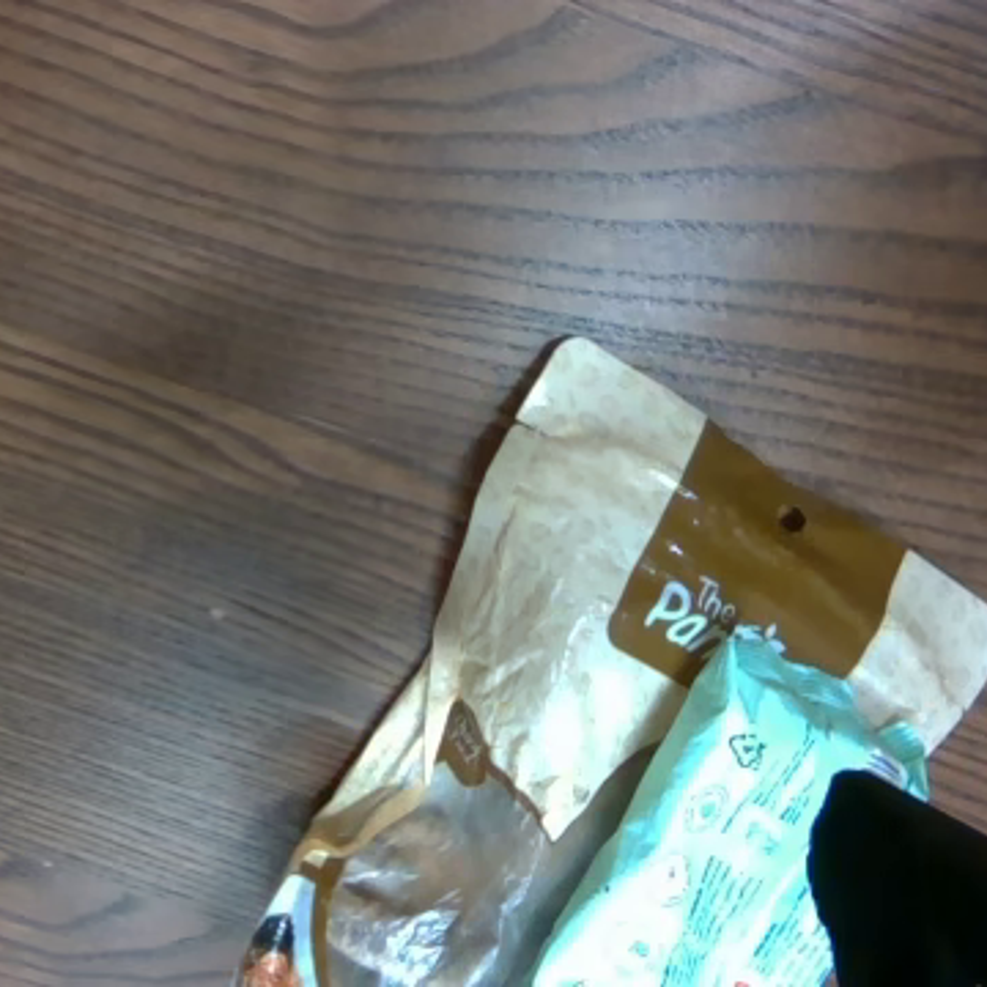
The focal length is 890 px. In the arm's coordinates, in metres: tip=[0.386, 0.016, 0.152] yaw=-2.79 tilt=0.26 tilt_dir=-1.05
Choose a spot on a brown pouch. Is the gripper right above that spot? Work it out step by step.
Brown pouch: at (645, 544)
Spot straight below the gripper: (400, 506)
Gap right in the image ~ 0.061 m
Gap up in the image ~ -0.002 m
Image right, in the arm's axes = (cos(yaw), sin(yaw)) = (cos(-2.79), sin(-2.79)) = (-0.939, -0.344)
Image up, in the arm's axes = (-sin(yaw), cos(yaw)) = (0.344, -0.939)
Move = gap right * image right + gap up * image up = 0.061 * (-0.939, -0.344) + (-0.002) * (0.344, -0.939) = (-0.058, -0.019) m
New position = tip + move = (0.386, 0.016) + (-0.058, -0.019) = (0.328, -0.003) m
Distance to move = sqrt((-0.058)**2 + (-0.019)**2) = 0.061 m
Lined up (within 0.02 m)? 0.061 >= 0.02, so no
